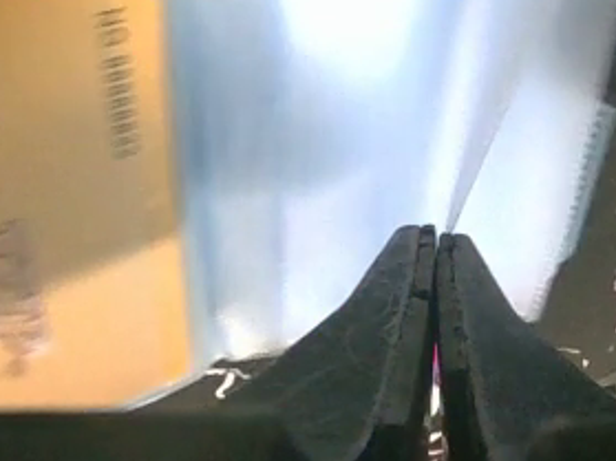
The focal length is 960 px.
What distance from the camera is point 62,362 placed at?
165 mm

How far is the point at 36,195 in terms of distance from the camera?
14.0 cm

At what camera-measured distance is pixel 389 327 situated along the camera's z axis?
102 mm

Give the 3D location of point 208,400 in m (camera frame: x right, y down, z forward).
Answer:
(-0.019, 0.034, 0.204)

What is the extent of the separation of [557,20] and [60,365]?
0.099 meters

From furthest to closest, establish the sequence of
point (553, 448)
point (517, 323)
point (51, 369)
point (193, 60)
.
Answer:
point (51, 369) > point (193, 60) > point (517, 323) > point (553, 448)

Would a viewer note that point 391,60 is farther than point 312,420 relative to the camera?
Yes

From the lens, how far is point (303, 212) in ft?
0.552

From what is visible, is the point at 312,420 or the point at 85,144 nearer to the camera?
the point at 312,420

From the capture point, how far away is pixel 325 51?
147 mm

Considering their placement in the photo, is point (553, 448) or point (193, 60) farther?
point (193, 60)

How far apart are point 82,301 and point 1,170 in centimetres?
3.0

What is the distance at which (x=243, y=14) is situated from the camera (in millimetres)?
137

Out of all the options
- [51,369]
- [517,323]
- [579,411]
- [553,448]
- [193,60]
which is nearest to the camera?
[553,448]

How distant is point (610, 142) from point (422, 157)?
0.054 m

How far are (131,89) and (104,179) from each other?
15mm

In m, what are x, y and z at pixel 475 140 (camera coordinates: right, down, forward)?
(0.031, -0.017, 0.173)

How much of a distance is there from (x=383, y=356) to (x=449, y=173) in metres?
0.088

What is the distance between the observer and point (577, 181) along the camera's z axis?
201 millimetres

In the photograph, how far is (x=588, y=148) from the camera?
0.195 m

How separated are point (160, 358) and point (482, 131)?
70 mm

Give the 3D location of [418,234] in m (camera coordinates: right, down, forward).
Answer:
(0.017, 0.001, 0.145)

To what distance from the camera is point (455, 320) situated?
0.340 ft
